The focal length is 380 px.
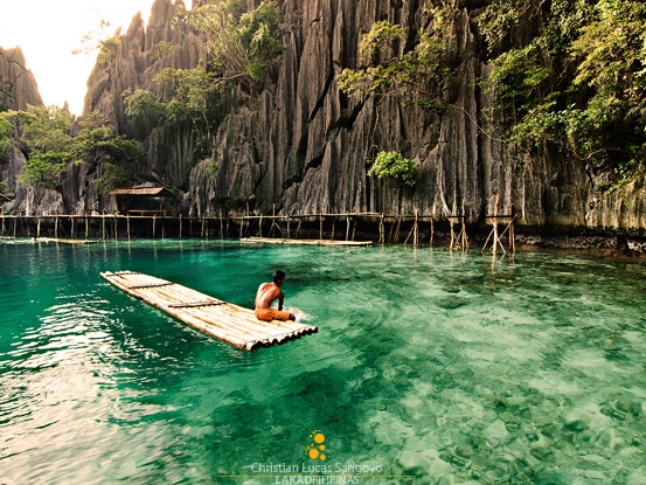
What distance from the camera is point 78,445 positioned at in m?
3.59

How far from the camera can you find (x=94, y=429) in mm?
3855

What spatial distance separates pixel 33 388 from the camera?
4780 millimetres

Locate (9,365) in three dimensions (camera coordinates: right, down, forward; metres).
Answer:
(-4.69, 1.84, 5.54)

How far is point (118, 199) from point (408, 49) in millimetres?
29682

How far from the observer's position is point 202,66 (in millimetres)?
37255

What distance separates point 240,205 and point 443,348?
28.3 meters

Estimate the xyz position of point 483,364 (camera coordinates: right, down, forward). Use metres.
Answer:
(2.27, 1.72, 5.40)

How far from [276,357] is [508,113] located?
749 inches

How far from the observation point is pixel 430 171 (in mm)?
22516

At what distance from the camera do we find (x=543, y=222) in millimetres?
18476

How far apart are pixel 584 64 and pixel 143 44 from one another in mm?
45907

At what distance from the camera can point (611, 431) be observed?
3752mm

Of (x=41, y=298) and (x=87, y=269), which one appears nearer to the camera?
(x=41, y=298)

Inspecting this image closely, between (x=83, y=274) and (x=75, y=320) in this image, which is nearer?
(x=75, y=320)

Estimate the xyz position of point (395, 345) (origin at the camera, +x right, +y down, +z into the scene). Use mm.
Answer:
(1193, 1696, 6257)

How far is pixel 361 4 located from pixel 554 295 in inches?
995

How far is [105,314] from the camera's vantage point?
27.7ft

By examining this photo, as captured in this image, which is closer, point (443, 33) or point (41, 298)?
point (41, 298)

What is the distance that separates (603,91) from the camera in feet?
48.6

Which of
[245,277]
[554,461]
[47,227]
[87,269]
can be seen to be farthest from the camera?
[47,227]

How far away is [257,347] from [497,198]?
1573 centimetres

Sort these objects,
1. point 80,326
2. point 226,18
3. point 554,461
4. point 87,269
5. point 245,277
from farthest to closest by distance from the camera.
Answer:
point 226,18
point 87,269
point 245,277
point 80,326
point 554,461
